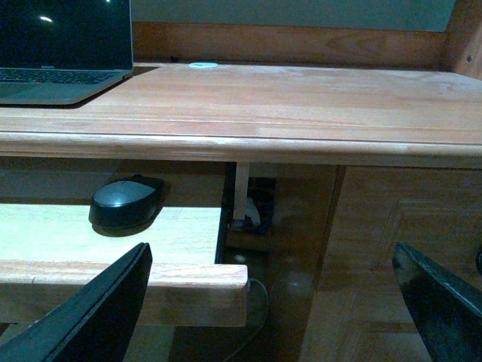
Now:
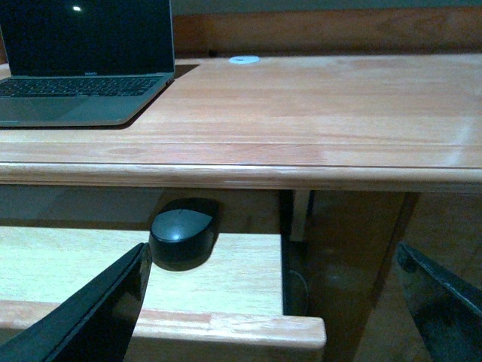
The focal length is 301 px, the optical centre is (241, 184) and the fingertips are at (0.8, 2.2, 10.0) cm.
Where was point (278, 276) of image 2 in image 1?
[214, 239]
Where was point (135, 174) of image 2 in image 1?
[79, 143]
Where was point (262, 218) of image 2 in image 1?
[206, 194]
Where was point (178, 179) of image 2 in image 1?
[122, 149]
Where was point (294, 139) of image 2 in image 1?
[235, 119]
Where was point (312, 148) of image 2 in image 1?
[249, 126]
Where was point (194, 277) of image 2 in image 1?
[132, 241]
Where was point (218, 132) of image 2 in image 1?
[165, 113]
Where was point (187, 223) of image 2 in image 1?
[130, 191]
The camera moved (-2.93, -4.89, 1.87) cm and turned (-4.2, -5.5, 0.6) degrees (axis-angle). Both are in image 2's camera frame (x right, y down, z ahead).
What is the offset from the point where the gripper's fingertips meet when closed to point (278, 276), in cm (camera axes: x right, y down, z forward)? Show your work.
Match in image 1: (214, 239)
Lens distortion: small
Without the rotation = (214, 239) rotated by (4.2, 5.5, -0.6) degrees = (244, 216)
Disparity in y = 216 - 276 = -60 px
Pixels from centre = 216 - 184 = 32 px
Depth = (focal length * move down - pixels from centre * move ahead) / disparity = (301 * (-4.89) - 32 * 1.87) / (-60) = (-1471.89 - 59.84) / (-60) = -1531.73 / (-60) = 25.5 cm
Right of the camera = (x - centre x) * depth / focal length = (278 - 241) * 25.5 / 301 = 3.1 cm
Down from the camera = (y - centre y) * depth / focal length = (276 - 184) * 25.5 / 301 = 7.8 cm
From the fingertips = (right, down, depth) - fingertips = (3.1, 7.8, 25.5) - (0.8, 2.2, 10.0) = (2.3, 5.6, 15.5) cm
Would closing now pinch that exact spot? no
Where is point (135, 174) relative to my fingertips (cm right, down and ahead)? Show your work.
Match in image 1: (79, 143)
Lens distortion: small
Without the rotation = (79, 143) rotated by (4.2, 5.5, -0.6) degrees = (112, 124)
Disparity in y = 124 - 174 = -50 px
Pixels from centre = 124 - 184 = -60 px
Depth = (focal length * move down - pixels from centre * move ahead) / disparity = (301 * (-4.89) - (-60) * 1.87) / (-50) = (-1471.89 - (-112.2)) / (-50) = -1359.69 / (-50) = 27.2 cm
Right of the camera = (x - centre x) * depth / focal length = (135 - 241) * 27.2 / 301 = -9.6 cm
Down from the camera = (y - centre y) * depth / focal length = (174 - 184) * 27.2 / 301 = -0.9 cm
From the fingertips = (right, down, depth) - fingertips = (-9.6, -0.9, 27.2) - (0.8, 2.2, 10.0) = (-10.4, -3.1, 17.2) cm
Would closing now pinch that exact spot? no
